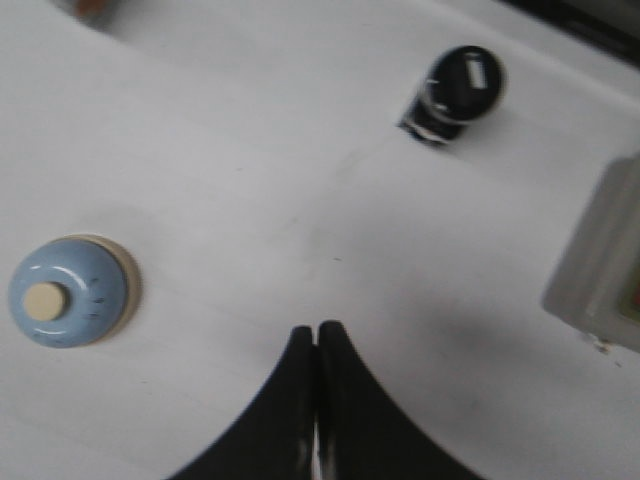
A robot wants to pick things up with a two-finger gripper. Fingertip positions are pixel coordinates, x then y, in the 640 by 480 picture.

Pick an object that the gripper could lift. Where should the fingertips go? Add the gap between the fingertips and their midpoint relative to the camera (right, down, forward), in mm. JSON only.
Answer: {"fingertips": [[413, 55], [479, 144]], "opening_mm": 56, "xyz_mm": [66, -65, 250]}

